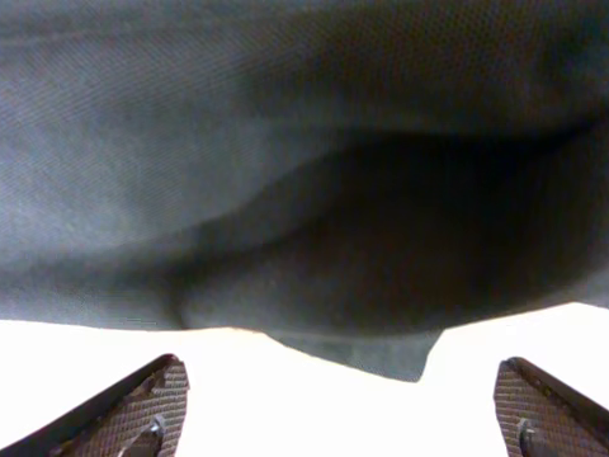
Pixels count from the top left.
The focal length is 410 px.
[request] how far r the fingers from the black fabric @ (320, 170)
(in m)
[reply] 0.050 m away.
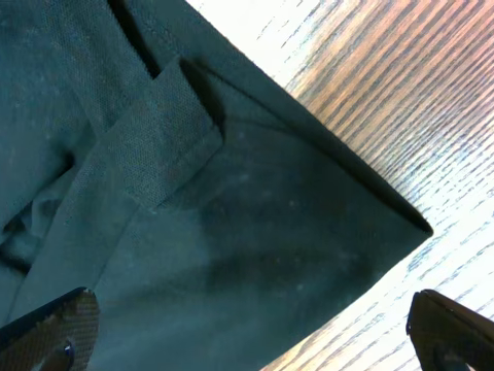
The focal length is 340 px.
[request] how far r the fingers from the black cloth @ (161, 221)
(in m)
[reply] 0.090 m away.
